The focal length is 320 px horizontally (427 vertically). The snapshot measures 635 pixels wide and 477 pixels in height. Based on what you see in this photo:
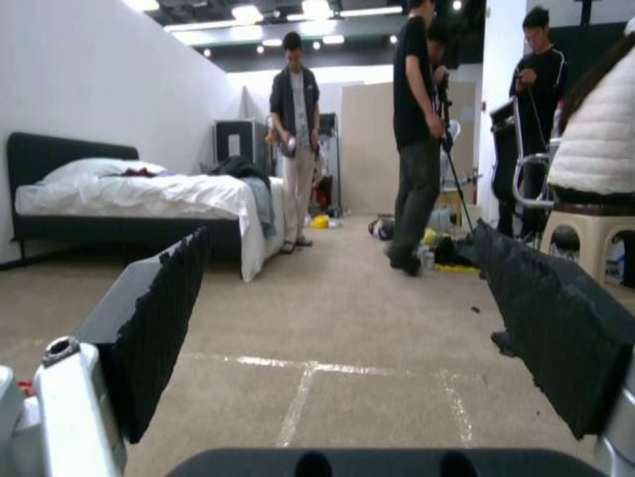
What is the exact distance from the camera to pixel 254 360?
131.4cm

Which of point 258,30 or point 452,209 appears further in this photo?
point 258,30

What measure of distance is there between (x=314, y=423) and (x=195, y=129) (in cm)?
489.7

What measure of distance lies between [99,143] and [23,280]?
145.7cm

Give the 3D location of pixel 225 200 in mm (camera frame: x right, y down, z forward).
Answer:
(-665, -194, 2321)

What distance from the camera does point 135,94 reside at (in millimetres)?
3916

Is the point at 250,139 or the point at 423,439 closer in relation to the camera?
the point at 423,439

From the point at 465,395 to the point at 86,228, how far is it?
2836 mm

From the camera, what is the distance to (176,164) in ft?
15.244

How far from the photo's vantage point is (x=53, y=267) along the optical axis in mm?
2613

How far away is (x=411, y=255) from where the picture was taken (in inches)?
95.11

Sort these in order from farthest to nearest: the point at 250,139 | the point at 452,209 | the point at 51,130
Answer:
1. the point at 250,139
2. the point at 452,209
3. the point at 51,130

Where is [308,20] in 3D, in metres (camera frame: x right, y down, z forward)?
(-0.225, -3.742, 7.463)

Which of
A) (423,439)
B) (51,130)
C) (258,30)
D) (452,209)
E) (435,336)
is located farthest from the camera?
(258,30)

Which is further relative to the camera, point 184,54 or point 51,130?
point 184,54

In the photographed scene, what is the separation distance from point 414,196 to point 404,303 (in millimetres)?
746

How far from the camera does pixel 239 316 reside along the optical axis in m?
1.727

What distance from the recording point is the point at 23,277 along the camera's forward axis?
2391 mm

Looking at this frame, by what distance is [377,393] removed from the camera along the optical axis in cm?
110.5

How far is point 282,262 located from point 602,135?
211.5cm

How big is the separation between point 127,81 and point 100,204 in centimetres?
184.7

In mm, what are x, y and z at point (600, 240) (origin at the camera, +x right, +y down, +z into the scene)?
(1183, 13, 1342)

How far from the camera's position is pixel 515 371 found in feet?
3.940
